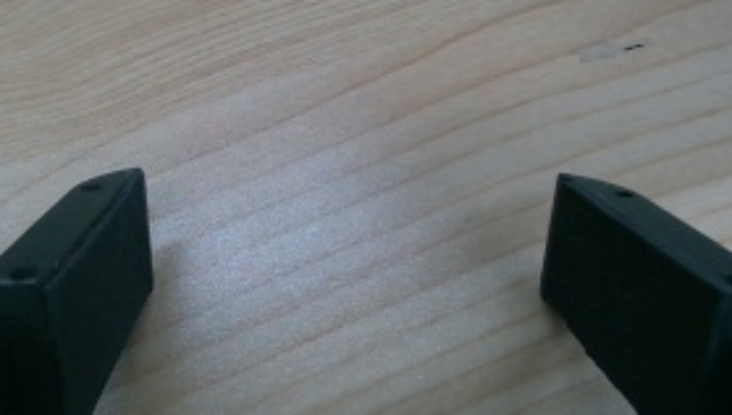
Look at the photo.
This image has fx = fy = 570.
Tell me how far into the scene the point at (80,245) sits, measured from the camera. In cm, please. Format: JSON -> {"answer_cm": 6.7}
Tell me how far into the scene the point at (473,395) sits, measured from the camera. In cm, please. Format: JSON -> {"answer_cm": 10.2}
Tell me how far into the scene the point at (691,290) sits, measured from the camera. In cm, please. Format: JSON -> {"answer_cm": 6.7}
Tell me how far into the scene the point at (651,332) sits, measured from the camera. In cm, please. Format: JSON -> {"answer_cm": 7.3}
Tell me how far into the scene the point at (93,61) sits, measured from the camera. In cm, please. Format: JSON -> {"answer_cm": 12.1}
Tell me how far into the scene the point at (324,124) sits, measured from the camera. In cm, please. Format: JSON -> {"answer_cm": 12.2}
